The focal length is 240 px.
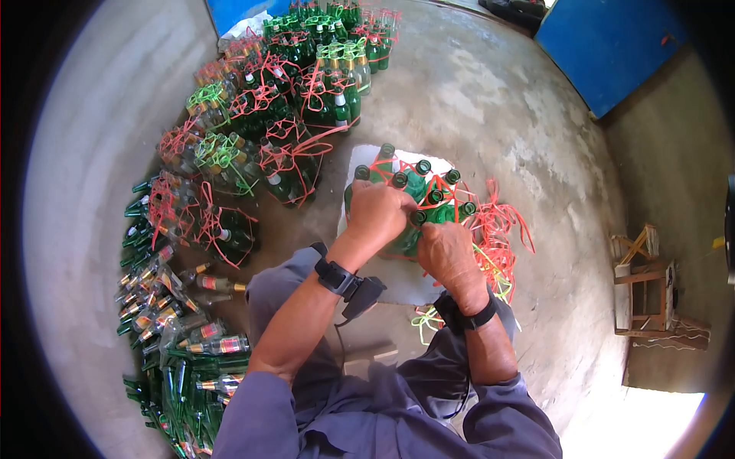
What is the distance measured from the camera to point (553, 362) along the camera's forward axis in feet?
2.744

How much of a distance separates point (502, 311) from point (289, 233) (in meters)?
0.746

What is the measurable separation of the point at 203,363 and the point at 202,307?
0.750 feet

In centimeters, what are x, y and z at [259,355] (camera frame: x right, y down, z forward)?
(-16.4, 16.6, 24.9)

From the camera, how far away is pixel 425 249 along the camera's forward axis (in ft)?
1.112

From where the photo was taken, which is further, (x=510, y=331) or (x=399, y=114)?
(x=399, y=114)

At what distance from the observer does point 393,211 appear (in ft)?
1.110

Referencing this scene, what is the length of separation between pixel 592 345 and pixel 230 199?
2137 millimetres

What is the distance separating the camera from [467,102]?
110.6 centimetres

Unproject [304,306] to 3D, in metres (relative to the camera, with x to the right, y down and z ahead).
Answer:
(-0.102, 0.100, 0.282)

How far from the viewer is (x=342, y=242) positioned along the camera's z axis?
0.336m

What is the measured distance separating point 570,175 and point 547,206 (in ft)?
1.418

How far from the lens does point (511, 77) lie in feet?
4.059

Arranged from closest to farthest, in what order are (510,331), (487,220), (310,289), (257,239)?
(310,289) < (510,331) < (257,239) < (487,220)

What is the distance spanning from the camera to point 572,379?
33.20 inches

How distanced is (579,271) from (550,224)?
0.352m

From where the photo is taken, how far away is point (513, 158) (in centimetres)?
105.4

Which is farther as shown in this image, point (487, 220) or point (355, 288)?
point (487, 220)

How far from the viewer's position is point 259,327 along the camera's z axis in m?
0.312

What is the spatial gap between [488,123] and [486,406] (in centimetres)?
125.2

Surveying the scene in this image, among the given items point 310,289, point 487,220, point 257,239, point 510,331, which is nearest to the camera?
point 310,289

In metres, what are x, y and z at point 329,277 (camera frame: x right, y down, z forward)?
(-0.072, 0.063, 0.304)
